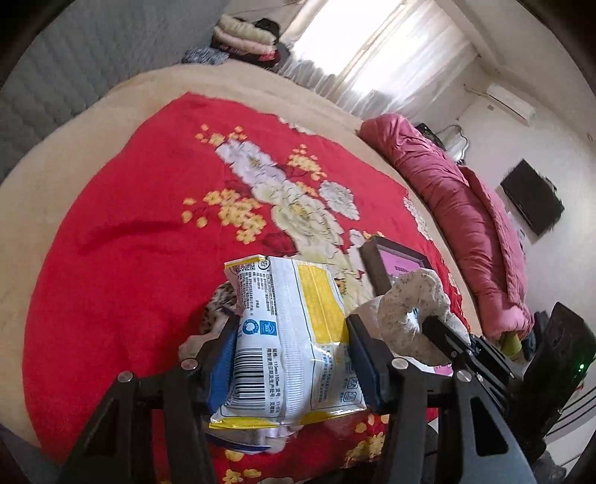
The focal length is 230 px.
Let me know the depth of the red floral blanket at pixel (x=130, y=242). [inches] Number only. 7.9
So how much further back is the spot at (x=414, y=95) than the white-and-yellow snack packet at pixel (x=295, y=334), then? [inches] Number only. 83.0
Compared with the spot at (x=212, y=220), is the spot at (x=123, y=237) closer to the camera? Yes.
distance camera the spot at (x=387, y=91)
[inches] Number only. 86.6
Is the spot at (x=433, y=196) less than 60 in from the camera? Yes.
If you stretched a string from the white-and-yellow snack packet at pixel (x=295, y=334) straight to the red floral blanket at pixel (x=130, y=242), how long would it be? [inches] Number only. 8.3
ok so the spot at (x=468, y=121) and the spot at (x=304, y=101), which one is further away from the camera in this shot spot at (x=468, y=121)
